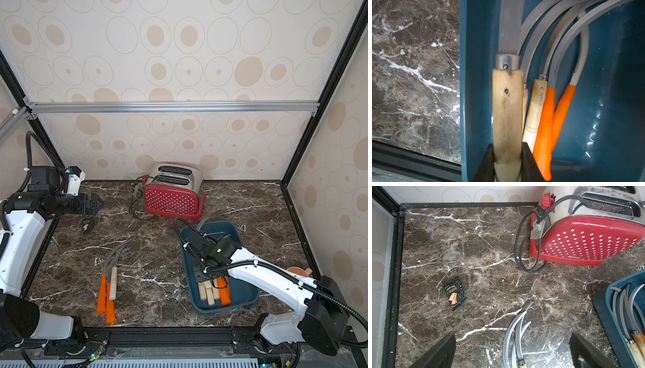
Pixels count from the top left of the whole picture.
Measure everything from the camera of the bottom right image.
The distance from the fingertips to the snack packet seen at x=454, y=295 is 28.4 centimetres.
